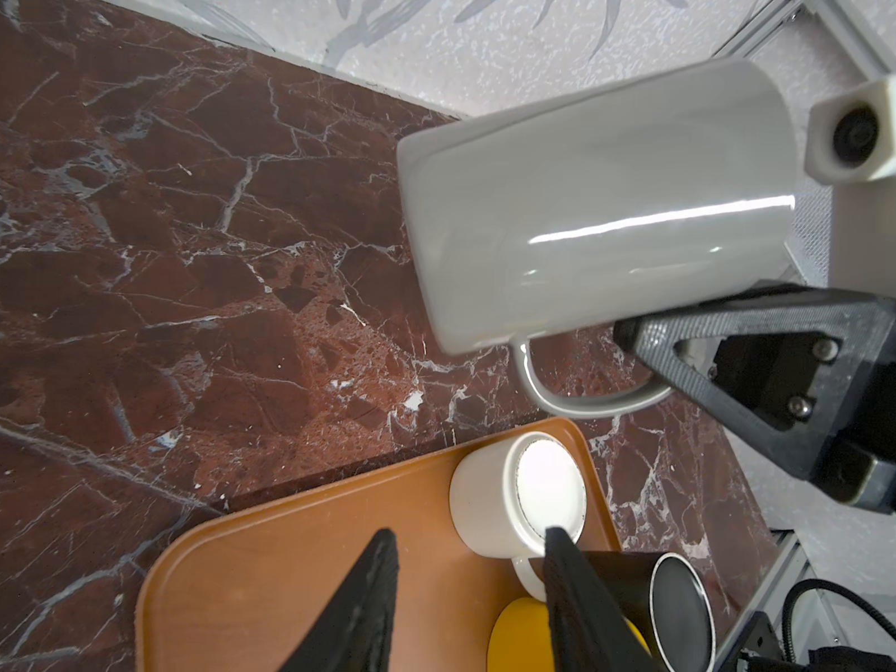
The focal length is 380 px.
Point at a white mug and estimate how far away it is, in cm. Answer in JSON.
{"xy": [605, 204], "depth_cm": 10.9}
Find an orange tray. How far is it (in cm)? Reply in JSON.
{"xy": [239, 586], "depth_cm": 22.7}
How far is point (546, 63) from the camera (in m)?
0.570
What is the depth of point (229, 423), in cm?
25.8
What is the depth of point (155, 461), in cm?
23.0
